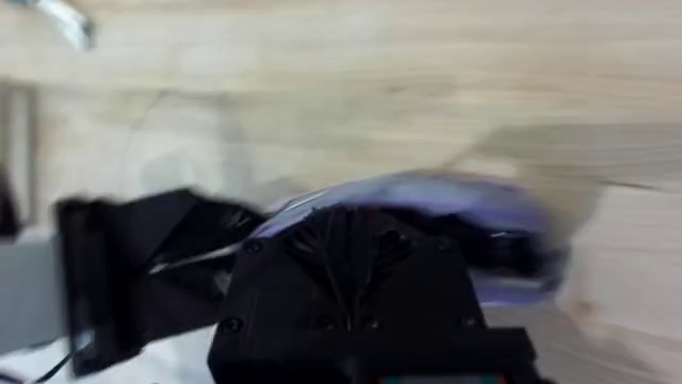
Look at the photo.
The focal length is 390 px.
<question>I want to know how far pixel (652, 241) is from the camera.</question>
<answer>9.7 inches</answer>
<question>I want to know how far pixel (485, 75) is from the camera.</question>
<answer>11.3 inches</answer>
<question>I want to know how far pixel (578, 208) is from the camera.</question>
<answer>10.3 inches</answer>
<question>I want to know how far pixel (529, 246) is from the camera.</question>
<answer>9.2 inches</answer>
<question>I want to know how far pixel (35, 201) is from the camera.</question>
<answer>19.8 inches</answer>
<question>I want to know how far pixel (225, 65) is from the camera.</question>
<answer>15.1 inches</answer>
